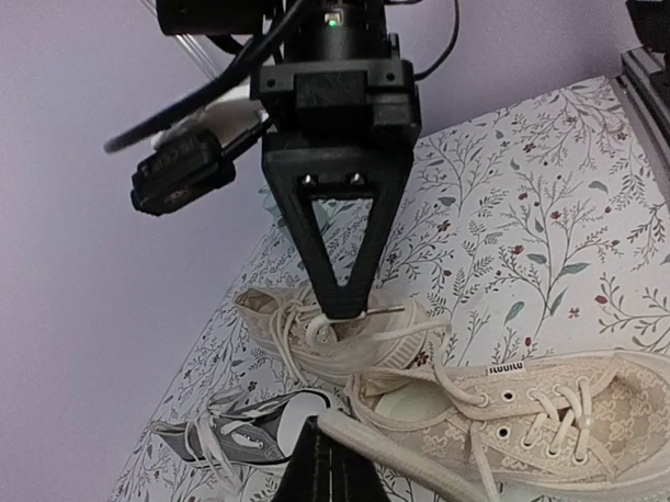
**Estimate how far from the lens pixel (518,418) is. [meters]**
Approximately 0.181 m.

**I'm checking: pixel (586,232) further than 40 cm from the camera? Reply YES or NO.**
NO.

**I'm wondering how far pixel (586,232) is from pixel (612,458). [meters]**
Approximately 0.222 m.

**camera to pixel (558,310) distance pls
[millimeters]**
Approximately 269 mm.

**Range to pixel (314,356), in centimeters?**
Approximately 35.9 cm.

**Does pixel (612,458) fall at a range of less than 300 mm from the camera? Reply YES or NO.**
YES.

